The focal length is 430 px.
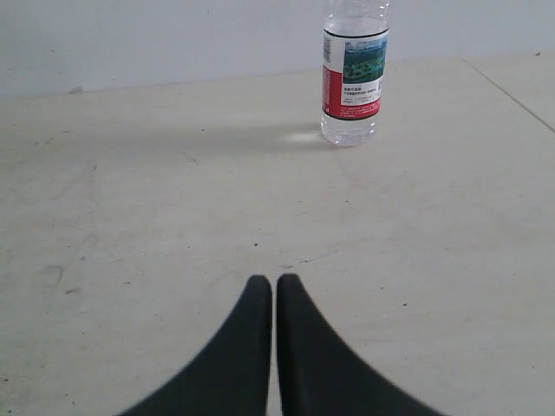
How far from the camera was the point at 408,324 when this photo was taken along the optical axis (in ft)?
0.990

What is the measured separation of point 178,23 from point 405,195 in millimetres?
390

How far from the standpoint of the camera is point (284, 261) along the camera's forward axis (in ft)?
1.159

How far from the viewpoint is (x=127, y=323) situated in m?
0.314

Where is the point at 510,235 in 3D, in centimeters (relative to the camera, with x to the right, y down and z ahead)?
(19.8, 3.8, 36.5)

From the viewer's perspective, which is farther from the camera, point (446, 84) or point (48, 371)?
point (446, 84)

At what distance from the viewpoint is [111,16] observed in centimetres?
57.4

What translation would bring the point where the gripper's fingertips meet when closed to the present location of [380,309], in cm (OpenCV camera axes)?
(7.4, 5.3, 19.2)

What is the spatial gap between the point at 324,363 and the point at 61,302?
1.036ft

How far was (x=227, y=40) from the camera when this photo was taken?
24.02 inches

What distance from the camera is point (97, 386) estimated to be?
277mm

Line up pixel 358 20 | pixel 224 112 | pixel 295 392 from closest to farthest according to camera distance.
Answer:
pixel 295 392, pixel 358 20, pixel 224 112

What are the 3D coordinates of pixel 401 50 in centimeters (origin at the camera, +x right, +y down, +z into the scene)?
(18.8, -21.1, 64.9)

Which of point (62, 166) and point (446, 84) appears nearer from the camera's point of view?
point (62, 166)

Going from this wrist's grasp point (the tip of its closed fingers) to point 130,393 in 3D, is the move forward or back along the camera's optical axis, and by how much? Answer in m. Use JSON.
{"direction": "forward", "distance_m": 0.153}

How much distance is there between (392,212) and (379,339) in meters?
0.135

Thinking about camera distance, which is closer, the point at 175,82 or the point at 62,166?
the point at 62,166

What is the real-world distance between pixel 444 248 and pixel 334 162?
152mm

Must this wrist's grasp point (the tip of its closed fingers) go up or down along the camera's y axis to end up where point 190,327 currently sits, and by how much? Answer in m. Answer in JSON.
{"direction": "down", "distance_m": 0.065}

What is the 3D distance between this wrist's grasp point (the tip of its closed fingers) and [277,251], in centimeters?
24.3

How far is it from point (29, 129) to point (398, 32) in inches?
20.65

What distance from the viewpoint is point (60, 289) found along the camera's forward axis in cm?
34.2

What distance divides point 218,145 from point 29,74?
0.322m

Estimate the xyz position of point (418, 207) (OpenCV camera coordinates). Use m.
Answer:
(0.132, 0.016, 0.398)

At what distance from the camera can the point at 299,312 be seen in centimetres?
9.4

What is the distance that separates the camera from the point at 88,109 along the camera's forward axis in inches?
23.33

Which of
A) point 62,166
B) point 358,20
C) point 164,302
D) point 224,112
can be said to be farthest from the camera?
point 224,112
